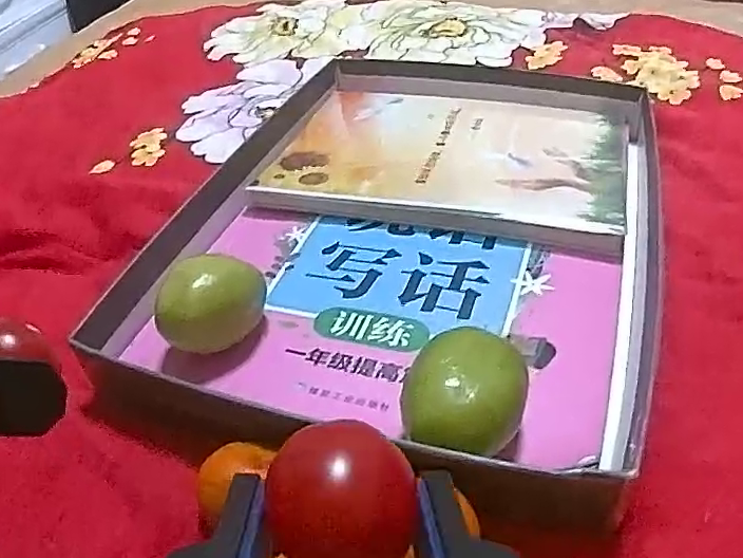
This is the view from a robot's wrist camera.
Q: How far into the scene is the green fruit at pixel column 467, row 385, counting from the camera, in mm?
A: 210 millimeters, roughly.
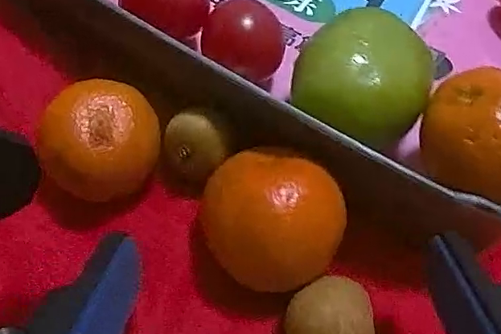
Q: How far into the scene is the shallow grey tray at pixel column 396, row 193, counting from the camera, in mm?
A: 136 millimeters, roughly.
